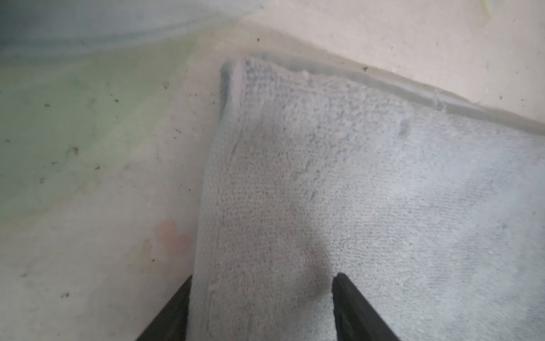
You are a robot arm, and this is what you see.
true distance the spot at pixel x=452, y=93 to the spot at pixel x=367, y=238 (cm): 11.1
the spot at pixel x=39, y=70 z-depth (cm): 7.7
the spot at pixel x=438, y=144 z distance from camera (cm): 11.1
range delta the spot at pixel x=452, y=93 minus the spot at pixel x=294, y=8 (cm): 3.6
depth of the spot at pixel x=369, y=230 (cm): 10.6
the spot at pixel x=371, y=276 range from camera (cm): 10.8
